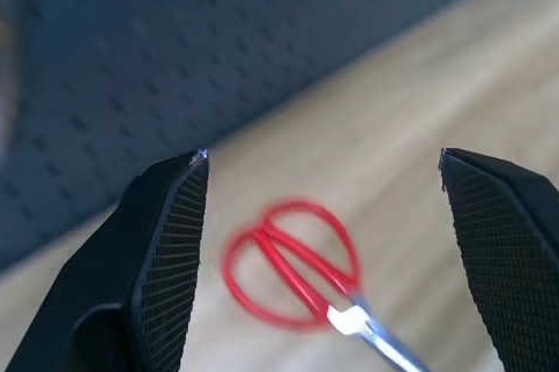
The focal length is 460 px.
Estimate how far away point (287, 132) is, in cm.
38.8
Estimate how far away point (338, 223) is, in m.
0.322
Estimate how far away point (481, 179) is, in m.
0.089
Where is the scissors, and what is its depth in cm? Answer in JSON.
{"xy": [355, 322], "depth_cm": 27.8}
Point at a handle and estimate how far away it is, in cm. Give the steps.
Position in the image: (268, 236)
Opposite edges: (249, 311), (338, 221)
Span in the image = √((338 − 249)² + (311 − 221)²) = 127 px
Physical span ≈ 8.6 cm
Distance from the camera = focal length × physical span / span in the image = 460 × 8.6 / 127 = 31.1 cm
